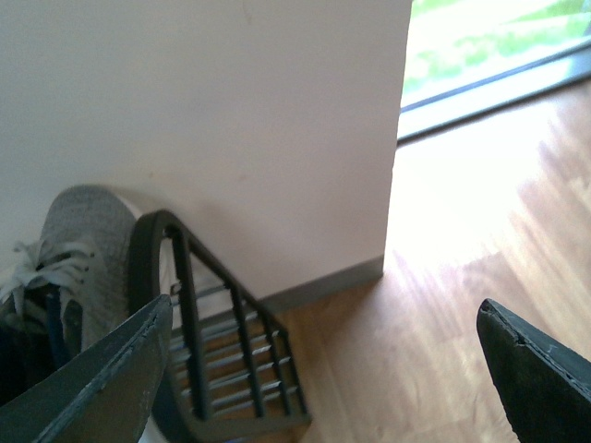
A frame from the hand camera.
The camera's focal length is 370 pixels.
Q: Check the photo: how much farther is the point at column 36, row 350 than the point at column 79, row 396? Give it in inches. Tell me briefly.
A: The point at column 36, row 350 is farther by 5.3 inches.
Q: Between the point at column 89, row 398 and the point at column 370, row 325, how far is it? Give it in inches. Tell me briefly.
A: Close to 28.2 inches.
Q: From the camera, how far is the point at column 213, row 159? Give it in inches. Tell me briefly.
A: It's about 13.4 inches away.
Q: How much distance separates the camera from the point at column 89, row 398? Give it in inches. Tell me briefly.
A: Roughly 2.5 inches from the viewpoint.
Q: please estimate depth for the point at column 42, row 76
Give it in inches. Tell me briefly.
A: It's roughly 9.2 inches from the lens.
